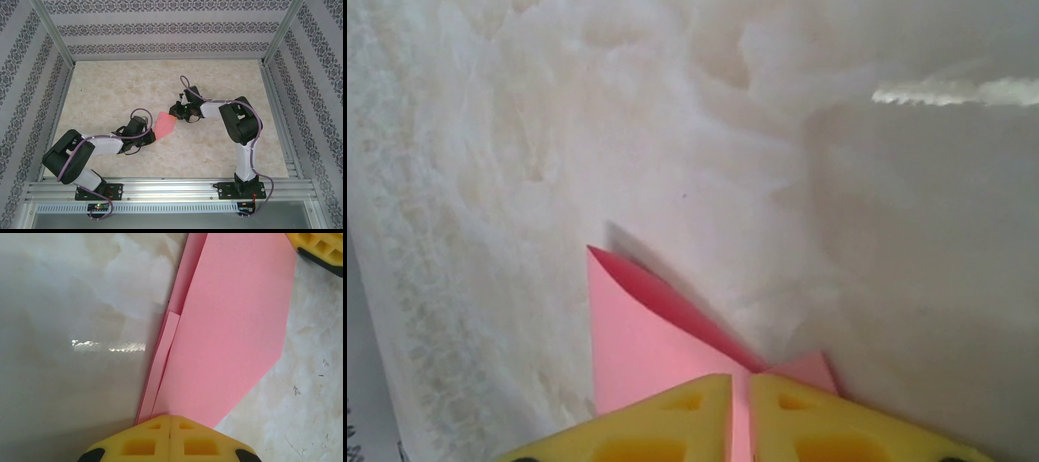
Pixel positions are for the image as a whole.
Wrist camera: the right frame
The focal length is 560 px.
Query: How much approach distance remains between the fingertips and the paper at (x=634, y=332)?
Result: It's 2.3 centimeters.
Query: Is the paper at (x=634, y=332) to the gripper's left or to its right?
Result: Left!
